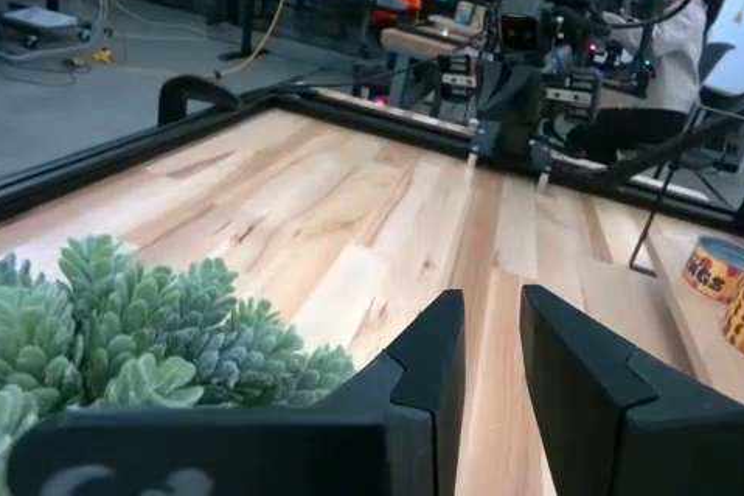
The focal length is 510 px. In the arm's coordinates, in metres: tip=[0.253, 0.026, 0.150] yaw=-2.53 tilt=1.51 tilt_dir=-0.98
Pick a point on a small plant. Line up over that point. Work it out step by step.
Small plant: pixel (126, 335)
Where the gripper would land: below the picture
Gap right in the picture ~ -0.085 m
Gap up in the picture ~ 0.013 m
Picture right, in the arm's axes = (cos(yaw), sin(yaw)) = (cos(-2.53), sin(-2.53)) = (-0.819, -0.574)
Picture up, in the arm's axes = (-sin(yaw), cos(yaw)) = (0.574, -0.819)
Move = gap right * picture right + gap up * picture up = -0.085 * (-0.819, -0.574) + 0.013 * (0.574, -0.819) = (0.077, 0.038) m
Goal = tip + move = (0.253, 0.026) + (0.077, 0.038) = (0.330, 0.064) m
Length of the move = sqrt(0.077**2 + 0.038**2) = 0.086 m
Lined up to begin with (within 0.02 m)? 0.086 >= 0.02, so no
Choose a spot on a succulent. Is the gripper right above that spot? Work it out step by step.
Succulent: pixel (148, 384)
Where the gripper would land: below the picture
Gap right in the picture ~ -0.072 m
Gap up in the picture ~ -0.001 m
Picture right, in the arm's axes = (cos(yaw), sin(yaw)) = (cos(-2.53), sin(-2.53)) = (-0.819, -0.574)
Picture up, in the arm's axes = (-sin(yaw), cos(yaw)) = (0.574, -0.819)
Move = gap right * picture right + gap up * picture up = -0.072 * (-0.819, -0.574) + (-0.001) * (0.574, -0.819) = (0.058, 0.042) m
Goal = tip + move = (0.253, 0.026) + (0.058, 0.042) = (0.311, 0.068) m
Length of the move = sqrt(0.058**2 + 0.042**2) = 0.072 m
Lined up (within 0.02 m)? 0.072 >= 0.02, so no
